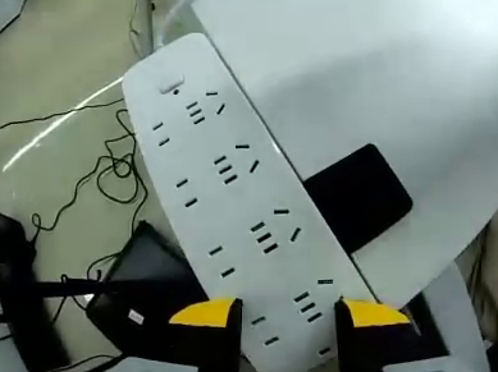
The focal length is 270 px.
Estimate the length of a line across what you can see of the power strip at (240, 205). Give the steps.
True size ~ 7.1 cm
Endpoints: (180, 243), (293, 173)
Size in the image = sqrt((293 - 180)**2 + (243 - 173)**2) = 133 px
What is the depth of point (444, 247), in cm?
14.7
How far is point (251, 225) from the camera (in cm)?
13.4
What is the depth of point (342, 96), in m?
0.177
